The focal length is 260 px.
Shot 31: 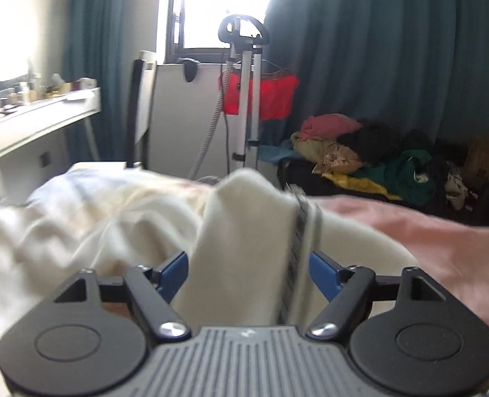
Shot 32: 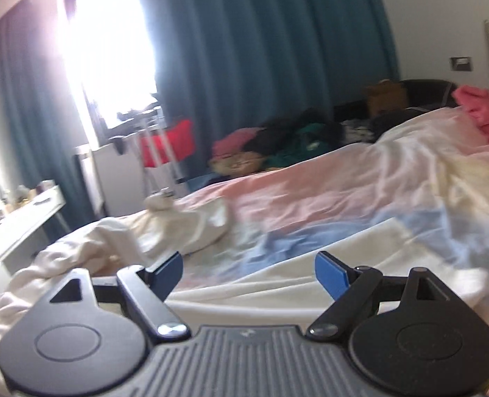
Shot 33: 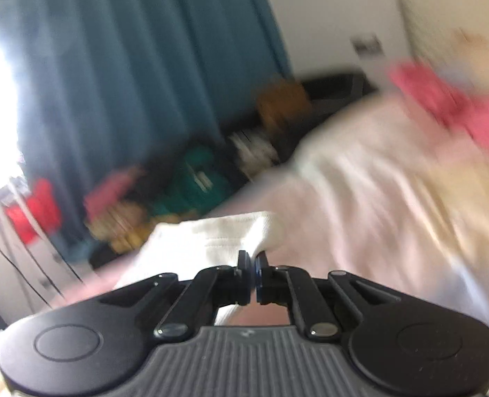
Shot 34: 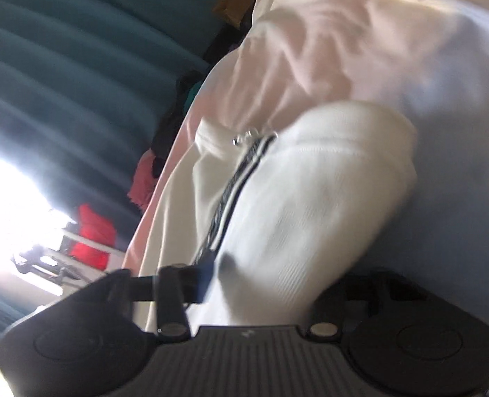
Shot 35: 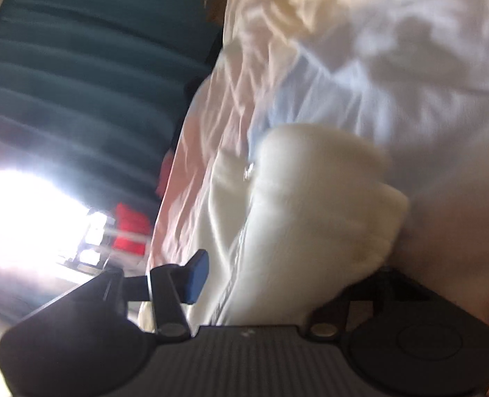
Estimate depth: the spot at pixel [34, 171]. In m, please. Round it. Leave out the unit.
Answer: 1.3
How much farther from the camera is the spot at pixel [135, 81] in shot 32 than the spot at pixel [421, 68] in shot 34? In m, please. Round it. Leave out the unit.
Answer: 1.5
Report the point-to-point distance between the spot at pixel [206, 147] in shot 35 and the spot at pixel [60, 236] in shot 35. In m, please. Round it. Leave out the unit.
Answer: 1.7
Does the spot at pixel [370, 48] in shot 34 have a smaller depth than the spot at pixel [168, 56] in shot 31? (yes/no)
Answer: yes
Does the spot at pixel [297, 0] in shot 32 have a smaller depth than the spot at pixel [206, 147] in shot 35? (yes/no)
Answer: no
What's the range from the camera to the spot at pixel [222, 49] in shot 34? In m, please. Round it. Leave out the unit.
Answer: 1.4
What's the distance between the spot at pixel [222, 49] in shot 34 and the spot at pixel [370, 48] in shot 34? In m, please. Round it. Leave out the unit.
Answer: 1.4
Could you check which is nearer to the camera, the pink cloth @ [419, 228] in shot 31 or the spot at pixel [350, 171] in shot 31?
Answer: pink cloth @ [419, 228] in shot 31
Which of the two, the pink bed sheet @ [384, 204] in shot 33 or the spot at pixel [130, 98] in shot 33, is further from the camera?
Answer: spot at pixel [130, 98] in shot 33
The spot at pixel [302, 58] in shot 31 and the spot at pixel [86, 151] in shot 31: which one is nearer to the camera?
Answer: spot at pixel [302, 58] in shot 31
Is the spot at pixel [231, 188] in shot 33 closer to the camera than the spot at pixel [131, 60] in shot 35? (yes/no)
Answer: yes
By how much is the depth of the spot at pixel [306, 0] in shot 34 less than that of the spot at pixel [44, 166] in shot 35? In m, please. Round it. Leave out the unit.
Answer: 1.1
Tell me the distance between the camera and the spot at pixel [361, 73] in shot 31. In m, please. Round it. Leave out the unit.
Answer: 1.2
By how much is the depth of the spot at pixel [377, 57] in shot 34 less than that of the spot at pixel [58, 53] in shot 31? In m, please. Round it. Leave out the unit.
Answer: 1.0
